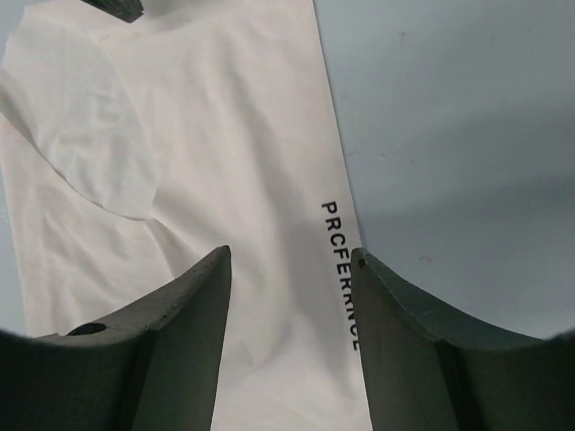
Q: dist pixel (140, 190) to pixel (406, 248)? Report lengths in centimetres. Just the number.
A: 14.9
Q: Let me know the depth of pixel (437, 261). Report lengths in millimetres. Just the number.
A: 196
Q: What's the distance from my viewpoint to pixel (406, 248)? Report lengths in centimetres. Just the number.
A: 19.9
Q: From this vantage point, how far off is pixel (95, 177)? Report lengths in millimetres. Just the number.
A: 231
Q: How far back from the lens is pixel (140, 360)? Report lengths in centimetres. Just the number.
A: 6.3
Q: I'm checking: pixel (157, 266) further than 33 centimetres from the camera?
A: no
